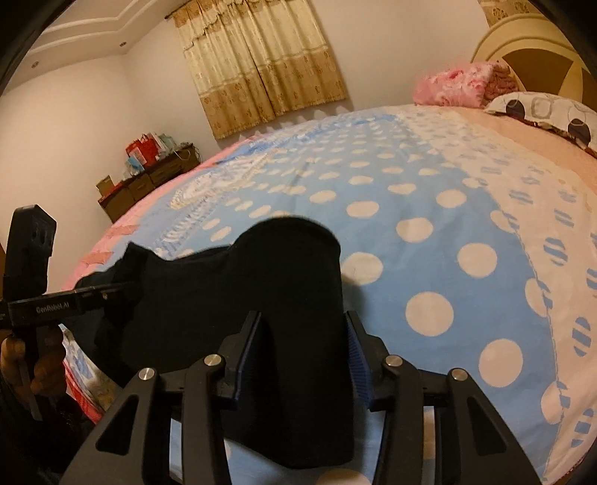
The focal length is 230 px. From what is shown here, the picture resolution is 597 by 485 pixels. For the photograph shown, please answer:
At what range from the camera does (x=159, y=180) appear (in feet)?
6.248

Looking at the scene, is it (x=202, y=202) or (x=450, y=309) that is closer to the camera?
(x=450, y=309)

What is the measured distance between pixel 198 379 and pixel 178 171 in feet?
8.642

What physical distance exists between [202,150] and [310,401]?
9.605ft

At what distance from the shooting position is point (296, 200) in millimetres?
272

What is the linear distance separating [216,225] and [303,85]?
212.1 cm

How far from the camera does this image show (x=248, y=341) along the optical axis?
0.085 meters

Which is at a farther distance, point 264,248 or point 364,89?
point 364,89

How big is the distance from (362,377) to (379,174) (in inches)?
10.03

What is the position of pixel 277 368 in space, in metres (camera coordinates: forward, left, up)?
(0.097, 0.011, -0.051)

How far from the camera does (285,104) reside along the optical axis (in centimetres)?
186.7

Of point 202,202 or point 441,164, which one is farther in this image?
point 202,202

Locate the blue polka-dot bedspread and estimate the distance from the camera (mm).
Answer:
(429, 209), 175 mm

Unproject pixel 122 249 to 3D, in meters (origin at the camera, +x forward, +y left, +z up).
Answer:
(0.425, 0.421, 0.016)

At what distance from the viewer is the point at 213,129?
2.148m

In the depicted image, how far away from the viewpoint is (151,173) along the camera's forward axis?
1802mm

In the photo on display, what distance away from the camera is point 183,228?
35.8cm

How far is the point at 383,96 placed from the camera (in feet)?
5.528
